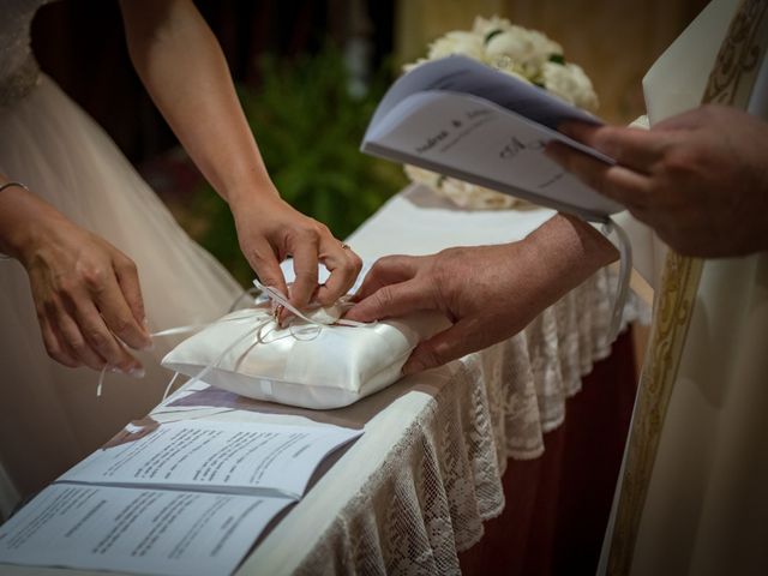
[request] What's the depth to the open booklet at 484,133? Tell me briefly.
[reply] 0.95 metres or so.
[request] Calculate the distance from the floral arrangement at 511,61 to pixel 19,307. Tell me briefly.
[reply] About 0.68 metres, straight-line.
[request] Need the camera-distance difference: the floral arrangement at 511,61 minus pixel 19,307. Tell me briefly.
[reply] 0.35 metres behind.
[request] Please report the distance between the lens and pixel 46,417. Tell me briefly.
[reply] Approximately 1.29 metres.
